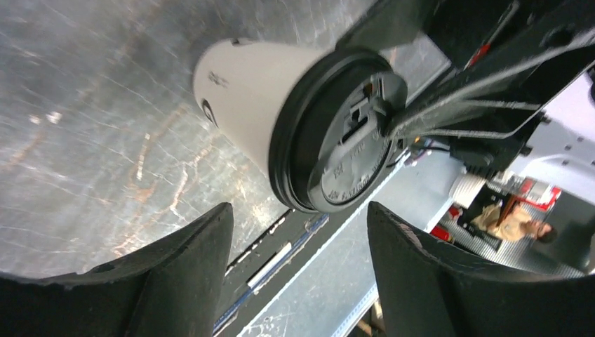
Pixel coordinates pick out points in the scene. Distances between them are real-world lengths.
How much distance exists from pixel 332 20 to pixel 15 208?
259mm

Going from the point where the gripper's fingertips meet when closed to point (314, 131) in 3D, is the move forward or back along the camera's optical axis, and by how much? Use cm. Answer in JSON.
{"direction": "back", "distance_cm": 2.0}

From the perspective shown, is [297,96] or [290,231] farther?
[290,231]

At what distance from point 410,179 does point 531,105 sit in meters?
0.43

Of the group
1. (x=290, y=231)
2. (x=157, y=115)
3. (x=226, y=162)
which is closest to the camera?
(x=157, y=115)

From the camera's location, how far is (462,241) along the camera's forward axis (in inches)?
152.10

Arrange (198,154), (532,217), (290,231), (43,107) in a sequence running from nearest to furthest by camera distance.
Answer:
(43,107), (198,154), (290,231), (532,217)

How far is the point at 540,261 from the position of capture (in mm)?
3397

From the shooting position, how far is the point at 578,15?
0.396ft

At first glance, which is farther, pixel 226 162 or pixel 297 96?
pixel 226 162

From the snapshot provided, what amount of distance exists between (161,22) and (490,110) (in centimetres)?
19.6

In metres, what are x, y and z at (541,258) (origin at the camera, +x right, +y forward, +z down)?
(2.705, 3.398, 1.010)

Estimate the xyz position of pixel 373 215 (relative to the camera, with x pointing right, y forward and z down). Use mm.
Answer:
(30, 130, 20)

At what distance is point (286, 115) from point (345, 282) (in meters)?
0.52

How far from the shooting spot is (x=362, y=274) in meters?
0.64

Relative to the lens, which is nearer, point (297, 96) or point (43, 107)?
point (297, 96)

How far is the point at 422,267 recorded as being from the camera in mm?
78

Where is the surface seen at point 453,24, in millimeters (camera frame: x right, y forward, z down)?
(99, 198, -95)

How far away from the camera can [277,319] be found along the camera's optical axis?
445mm

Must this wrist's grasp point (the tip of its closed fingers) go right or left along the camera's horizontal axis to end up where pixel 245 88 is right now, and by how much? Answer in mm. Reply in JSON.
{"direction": "left", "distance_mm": 27}

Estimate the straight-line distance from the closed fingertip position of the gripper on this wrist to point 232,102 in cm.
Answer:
6.6

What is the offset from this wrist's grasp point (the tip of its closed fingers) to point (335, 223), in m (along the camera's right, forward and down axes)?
(0.049, 0.285, 0.059)

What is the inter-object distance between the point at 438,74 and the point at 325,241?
30.7 centimetres

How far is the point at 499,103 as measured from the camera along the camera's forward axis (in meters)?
0.16

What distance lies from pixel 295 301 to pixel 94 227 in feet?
1.09

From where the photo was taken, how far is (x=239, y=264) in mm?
329

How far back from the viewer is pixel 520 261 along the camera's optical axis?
137.52 inches
